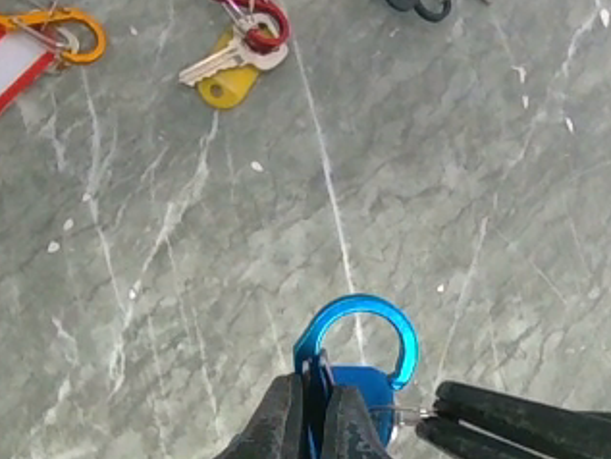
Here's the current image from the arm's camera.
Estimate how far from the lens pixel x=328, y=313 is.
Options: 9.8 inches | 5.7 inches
5.7 inches
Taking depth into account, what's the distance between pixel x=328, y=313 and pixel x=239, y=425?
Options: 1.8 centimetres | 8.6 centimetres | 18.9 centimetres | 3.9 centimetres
18.9 centimetres
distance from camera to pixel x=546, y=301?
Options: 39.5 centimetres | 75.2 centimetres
39.5 centimetres
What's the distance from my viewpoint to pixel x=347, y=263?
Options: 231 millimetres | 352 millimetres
352 millimetres
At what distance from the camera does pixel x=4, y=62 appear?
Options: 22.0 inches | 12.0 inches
12.0 inches
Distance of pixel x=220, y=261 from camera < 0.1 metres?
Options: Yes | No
No
